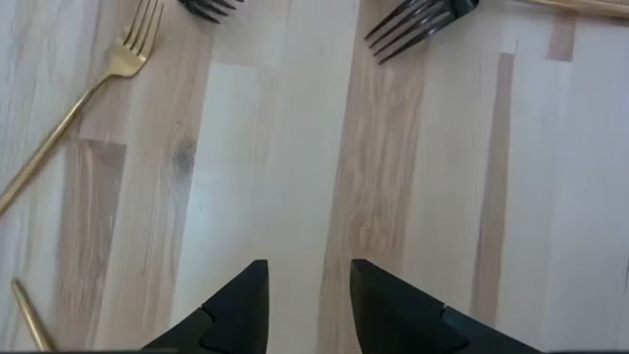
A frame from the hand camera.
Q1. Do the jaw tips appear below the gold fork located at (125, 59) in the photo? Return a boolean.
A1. True.

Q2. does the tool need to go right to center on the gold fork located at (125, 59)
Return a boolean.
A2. False

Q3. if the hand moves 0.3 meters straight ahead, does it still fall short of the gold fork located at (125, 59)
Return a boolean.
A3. False

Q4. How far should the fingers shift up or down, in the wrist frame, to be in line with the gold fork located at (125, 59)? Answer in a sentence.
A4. On the wrist cam picture, the gold fork located at (125, 59) is away from where the fingers aim, vertically, by 0.066 meters up.

